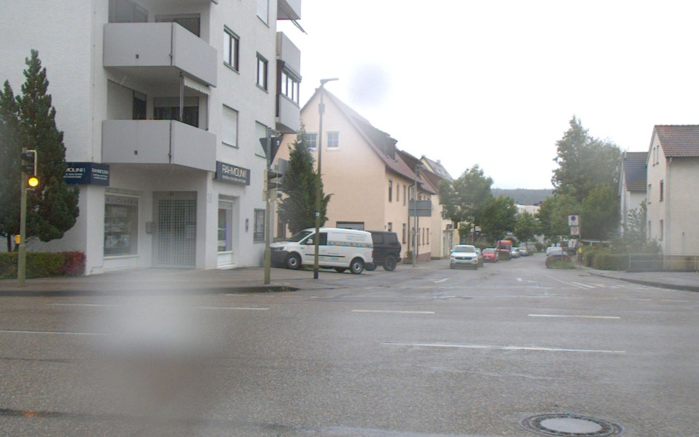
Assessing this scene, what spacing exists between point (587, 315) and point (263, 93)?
22.9m

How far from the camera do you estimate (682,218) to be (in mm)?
55916

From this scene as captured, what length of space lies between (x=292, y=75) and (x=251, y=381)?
3078cm

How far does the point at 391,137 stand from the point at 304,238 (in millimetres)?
27381

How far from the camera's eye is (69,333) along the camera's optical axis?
425 inches

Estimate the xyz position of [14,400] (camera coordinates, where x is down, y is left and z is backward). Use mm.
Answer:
(1546, 2982, -6956)

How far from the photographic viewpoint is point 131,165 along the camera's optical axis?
81.8ft

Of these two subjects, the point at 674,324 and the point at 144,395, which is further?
the point at 674,324

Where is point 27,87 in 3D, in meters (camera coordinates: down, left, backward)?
(-3.65, 9.39, -22.77)

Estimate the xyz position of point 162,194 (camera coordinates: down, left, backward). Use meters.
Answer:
(-0.80, 6.46, -27.01)

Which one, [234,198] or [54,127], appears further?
[234,198]

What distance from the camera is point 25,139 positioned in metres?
20.6

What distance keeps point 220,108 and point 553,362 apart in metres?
21.0

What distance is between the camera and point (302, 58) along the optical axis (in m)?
39.2

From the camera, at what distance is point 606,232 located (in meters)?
78.2

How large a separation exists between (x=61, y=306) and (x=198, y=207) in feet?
40.7

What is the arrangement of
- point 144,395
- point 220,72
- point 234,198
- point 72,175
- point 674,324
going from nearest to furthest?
point 144,395 < point 674,324 < point 72,175 < point 220,72 < point 234,198

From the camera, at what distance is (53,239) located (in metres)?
20.8

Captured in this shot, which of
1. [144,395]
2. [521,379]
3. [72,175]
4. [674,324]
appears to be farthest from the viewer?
[72,175]

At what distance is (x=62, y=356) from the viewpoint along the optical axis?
30.2ft

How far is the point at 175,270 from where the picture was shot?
25.2 meters

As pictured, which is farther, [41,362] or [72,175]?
[72,175]

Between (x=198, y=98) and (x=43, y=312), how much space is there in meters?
14.3
